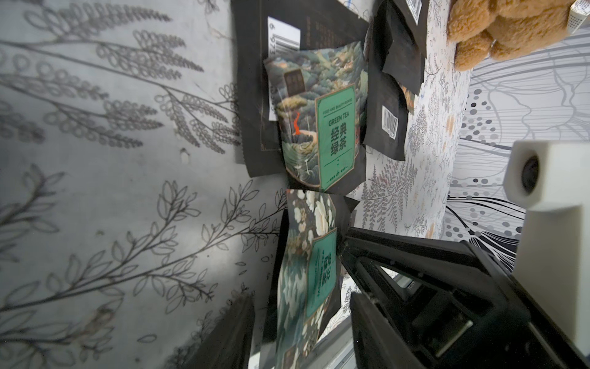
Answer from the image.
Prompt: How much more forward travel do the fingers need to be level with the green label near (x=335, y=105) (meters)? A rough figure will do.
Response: 0.05 meters.

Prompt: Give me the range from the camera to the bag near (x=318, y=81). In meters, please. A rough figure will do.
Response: 0.10 meters.

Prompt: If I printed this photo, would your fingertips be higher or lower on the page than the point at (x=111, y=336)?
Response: Higher.

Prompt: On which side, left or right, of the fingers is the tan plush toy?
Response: Right.

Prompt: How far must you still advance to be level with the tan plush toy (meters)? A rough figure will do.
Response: 0.27 meters.

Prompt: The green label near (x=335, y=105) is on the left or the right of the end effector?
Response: Right.

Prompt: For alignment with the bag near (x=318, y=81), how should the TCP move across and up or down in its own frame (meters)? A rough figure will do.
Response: Right: 0.01 meters and up: 0.09 meters.

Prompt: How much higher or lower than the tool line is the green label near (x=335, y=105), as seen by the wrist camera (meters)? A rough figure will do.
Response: Up: 0.07 meters.

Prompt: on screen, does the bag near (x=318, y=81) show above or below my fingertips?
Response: Above.

